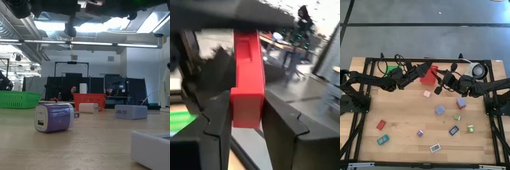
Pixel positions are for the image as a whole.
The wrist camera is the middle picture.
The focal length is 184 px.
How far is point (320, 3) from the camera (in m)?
4.255
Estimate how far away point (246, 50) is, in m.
0.106
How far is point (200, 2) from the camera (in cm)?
11.5
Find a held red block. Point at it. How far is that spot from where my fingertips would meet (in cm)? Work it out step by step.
Where the fingertips would meet: pixel (247, 98), depth ≈ 10.9 cm
Held red block: pixel (247, 85), depth ≈ 8.8 cm
Forward = object depth - fingertip depth = 8.8 - 10.9 = -2.1 cm
Right of the fingertips ≈ -0.2 cm
Down from the fingertips ≈ -1.0 cm
Total distance = √(forward² + right² + down²) = √((-2.1)² + (-0.2)² + (-1.0)²) = 2.3 cm
